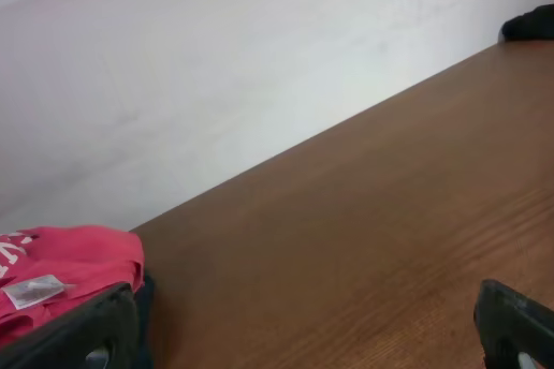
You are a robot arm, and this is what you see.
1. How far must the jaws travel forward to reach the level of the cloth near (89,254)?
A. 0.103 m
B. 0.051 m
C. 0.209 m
C. 0.209 m
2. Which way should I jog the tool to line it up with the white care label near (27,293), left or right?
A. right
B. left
B. left
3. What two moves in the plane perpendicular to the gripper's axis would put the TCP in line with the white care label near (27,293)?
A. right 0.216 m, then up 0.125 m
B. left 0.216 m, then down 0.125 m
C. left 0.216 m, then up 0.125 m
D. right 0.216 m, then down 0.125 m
B. left 0.216 m, then down 0.125 m
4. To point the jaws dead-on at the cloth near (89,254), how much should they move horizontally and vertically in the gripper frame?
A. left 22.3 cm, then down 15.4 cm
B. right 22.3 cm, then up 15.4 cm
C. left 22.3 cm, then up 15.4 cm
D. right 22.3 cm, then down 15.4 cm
A. left 22.3 cm, then down 15.4 cm
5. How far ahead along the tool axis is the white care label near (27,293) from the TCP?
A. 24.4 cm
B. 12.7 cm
B. 12.7 cm
